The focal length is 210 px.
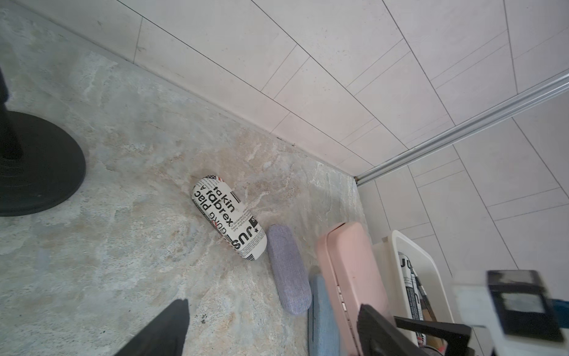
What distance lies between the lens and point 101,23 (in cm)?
33.7

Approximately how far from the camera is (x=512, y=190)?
0.544m

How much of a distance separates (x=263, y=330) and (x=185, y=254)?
173 mm

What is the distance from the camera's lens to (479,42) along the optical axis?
437 millimetres

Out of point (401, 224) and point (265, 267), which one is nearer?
point (265, 267)

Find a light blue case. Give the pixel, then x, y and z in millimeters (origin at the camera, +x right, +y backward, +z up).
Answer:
[320, 314], at (69, -386, -247)

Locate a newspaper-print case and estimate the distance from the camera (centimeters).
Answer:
(229, 219), 32.9 centimeters

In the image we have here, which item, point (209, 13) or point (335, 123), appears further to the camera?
point (335, 123)

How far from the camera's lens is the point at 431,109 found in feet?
1.875

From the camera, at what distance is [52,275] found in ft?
0.648

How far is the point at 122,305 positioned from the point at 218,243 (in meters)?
0.138

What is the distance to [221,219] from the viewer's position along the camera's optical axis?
32.3 cm

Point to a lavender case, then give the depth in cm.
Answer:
(288, 269), 36.9 cm

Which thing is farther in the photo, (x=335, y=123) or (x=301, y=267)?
(x=335, y=123)

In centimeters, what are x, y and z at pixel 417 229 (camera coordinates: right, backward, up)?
(42.5, -66.9, -15.9)

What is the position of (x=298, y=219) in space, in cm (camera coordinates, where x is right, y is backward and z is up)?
(3.1, -48.6, -9.4)

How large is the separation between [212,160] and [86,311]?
260 mm

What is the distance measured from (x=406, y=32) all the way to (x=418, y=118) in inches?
10.14

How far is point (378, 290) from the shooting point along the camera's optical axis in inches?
9.70

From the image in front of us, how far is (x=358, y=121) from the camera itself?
57.8 centimetres
